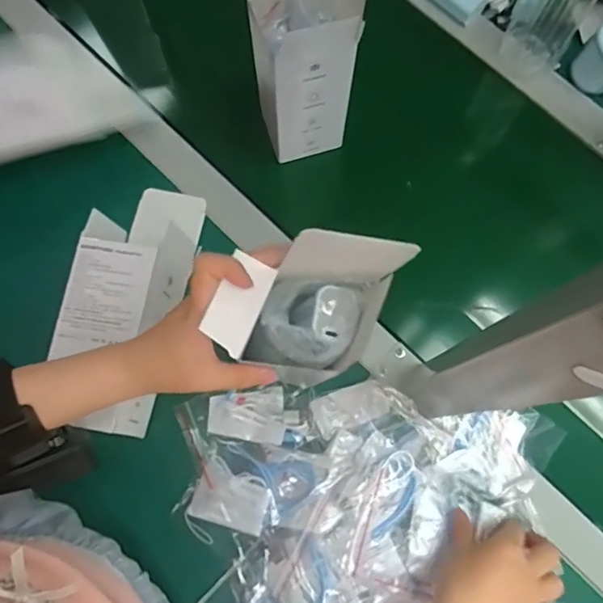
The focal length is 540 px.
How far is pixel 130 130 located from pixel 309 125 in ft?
0.577

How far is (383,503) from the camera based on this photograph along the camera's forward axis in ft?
1.521

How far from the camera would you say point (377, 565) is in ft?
1.448

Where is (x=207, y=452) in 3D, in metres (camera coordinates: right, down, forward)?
(-0.087, 0.139, 0.496)

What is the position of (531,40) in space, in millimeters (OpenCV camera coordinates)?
(253, -286, 590)

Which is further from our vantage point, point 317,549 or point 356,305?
point 317,549

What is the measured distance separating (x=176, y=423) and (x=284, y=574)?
0.536 ft

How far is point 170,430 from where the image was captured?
503mm

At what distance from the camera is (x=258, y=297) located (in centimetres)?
35.8

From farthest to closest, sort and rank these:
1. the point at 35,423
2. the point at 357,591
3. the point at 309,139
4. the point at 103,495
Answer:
1. the point at 309,139
2. the point at 103,495
3. the point at 357,591
4. the point at 35,423

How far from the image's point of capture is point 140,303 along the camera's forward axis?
46.5cm

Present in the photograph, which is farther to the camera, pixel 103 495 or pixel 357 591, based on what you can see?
pixel 103 495

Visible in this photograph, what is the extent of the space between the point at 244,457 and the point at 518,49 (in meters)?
0.523

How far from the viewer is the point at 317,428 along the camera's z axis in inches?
19.53

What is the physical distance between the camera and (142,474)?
48.9 centimetres

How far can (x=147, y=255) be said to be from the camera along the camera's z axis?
1.570 feet

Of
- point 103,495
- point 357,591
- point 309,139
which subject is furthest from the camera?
point 309,139

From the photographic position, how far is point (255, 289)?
0.357 meters

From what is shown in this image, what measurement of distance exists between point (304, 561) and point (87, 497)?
198 mm

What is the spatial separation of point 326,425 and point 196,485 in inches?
5.18

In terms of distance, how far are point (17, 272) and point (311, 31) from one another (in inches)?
15.65

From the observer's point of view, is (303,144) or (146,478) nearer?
(146,478)

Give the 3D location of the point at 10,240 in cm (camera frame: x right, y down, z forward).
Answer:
(-30.8, -6.4, 56.8)
